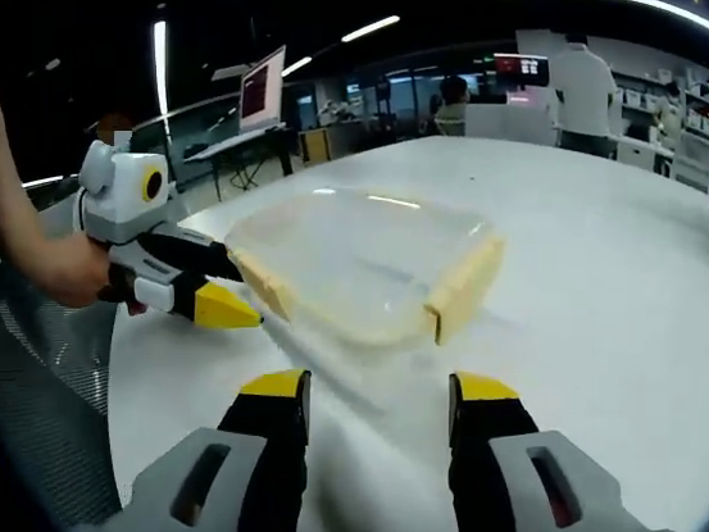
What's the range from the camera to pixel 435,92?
156.3 in.
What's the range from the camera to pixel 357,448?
4.5 in.
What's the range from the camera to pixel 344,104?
188.0 in.
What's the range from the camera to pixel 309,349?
7.1 in.
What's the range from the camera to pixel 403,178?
19.6 in.
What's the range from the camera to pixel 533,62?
72.8 in.
